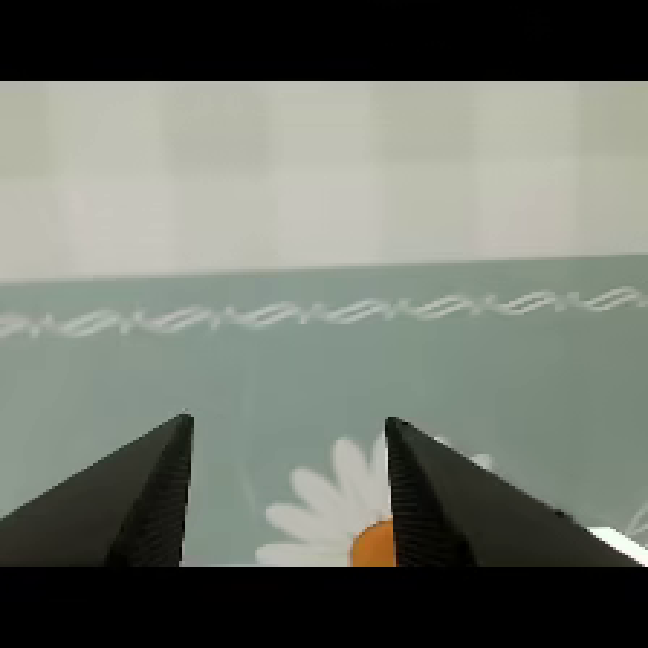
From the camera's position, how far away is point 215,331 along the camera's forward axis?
0.279 metres

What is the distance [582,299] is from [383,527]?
0.127m

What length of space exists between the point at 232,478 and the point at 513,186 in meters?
0.165

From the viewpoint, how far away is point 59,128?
0.259 meters

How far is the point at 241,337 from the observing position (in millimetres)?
280

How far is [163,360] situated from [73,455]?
55 millimetres

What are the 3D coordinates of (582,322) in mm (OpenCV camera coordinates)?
(116, -5, 288)

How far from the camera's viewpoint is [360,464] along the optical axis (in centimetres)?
29.5

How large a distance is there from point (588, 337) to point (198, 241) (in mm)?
165

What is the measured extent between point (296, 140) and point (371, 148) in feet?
0.096

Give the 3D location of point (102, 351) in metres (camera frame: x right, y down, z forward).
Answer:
(-0.080, 0.006, 0.278)

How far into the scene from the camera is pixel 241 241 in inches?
10.70

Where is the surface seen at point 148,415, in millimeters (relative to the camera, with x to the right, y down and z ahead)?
(-63, 33, 284)

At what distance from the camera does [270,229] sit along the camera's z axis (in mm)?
272

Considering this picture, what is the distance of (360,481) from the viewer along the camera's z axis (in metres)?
0.296

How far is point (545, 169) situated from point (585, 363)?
3.25 inches

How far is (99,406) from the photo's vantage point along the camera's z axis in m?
0.282

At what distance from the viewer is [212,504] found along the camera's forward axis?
0.294 meters
